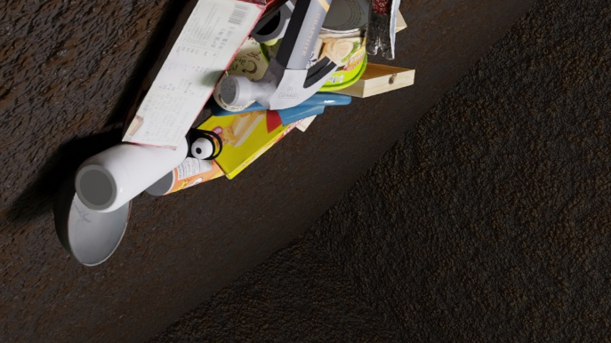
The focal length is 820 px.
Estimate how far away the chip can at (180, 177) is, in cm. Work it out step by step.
Edge pixels: (145, 191), (218, 166)
Real size across the line of sight ~ 12.2 cm
Size in the image = sqrt((218 - 145)**2 + (191 - 166)**2) = 77 px
Depth = focal length * real size / size in the image = 820 * 12.2 / 77 = 129.9 cm
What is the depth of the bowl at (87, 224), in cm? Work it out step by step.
Edge pixels: (53, 206), (121, 241)
Real size across the line of sight ~ 9.9 cm
Size in the image = sqrt((121 - 53)**2 + (241 - 206)**2) = 76 px
Depth = focal length * real size / size in the image = 820 * 9.9 / 76 = 106.8 cm
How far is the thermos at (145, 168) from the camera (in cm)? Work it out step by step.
Edge pixels: (84, 206), (205, 138)
Real size across the line of sight ~ 17.8 cm
Size in the image = sqrt((205 - 84)**2 + (206 - 138)**2) = 139 px
Depth = focal length * real size / size in the image = 820 * 17.8 / 139 = 105.0 cm
